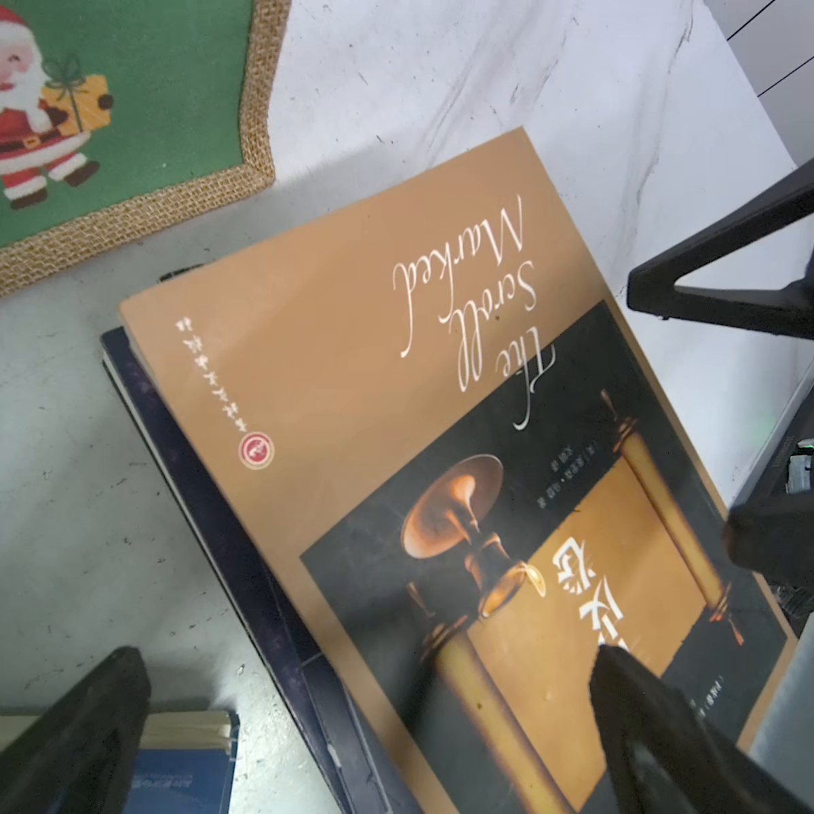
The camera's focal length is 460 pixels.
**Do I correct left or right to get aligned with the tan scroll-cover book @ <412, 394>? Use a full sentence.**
Measured against the claw, the tan scroll-cover book @ <412, 394> lies right.

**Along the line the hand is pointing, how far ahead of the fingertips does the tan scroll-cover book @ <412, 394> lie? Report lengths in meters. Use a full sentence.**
For the fingertips to be even with the tan scroll-cover book @ <412, 394>, the arm must advance 0.050 m.

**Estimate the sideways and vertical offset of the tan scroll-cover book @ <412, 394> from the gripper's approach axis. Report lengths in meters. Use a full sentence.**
The sideways and vertical offset from the gripper's axis to the tan scroll-cover book @ <412, 394> is 0.014 m right and 0.035 m up.

